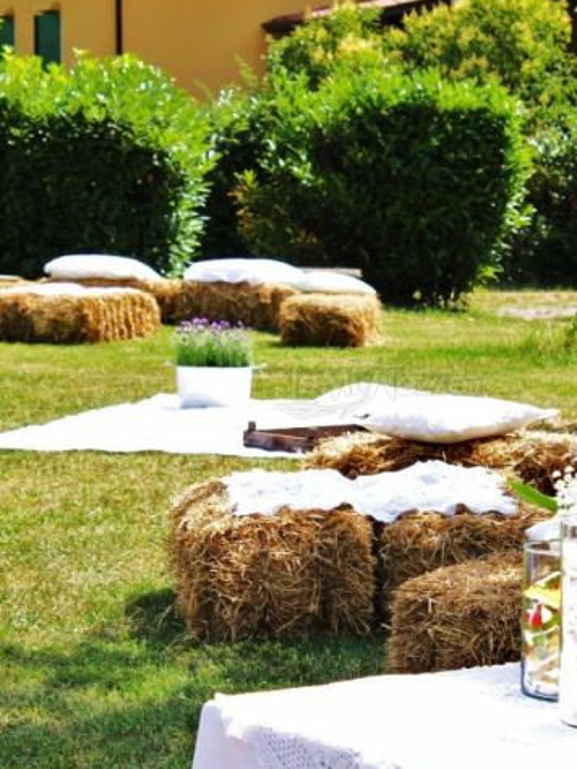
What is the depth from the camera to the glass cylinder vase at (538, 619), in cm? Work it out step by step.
Edges: (542, 520), (539, 699)
Actual span across the view ~ 24.0 cm
Span in pixels = sqrt((542 - 539)**2 + (699 - 520)**2) = 179 px
Focal length ~ 1620 px
Depth = focal length * actual span / span in pixels = 1620 * 24.0 / 179 = 217.2 cm
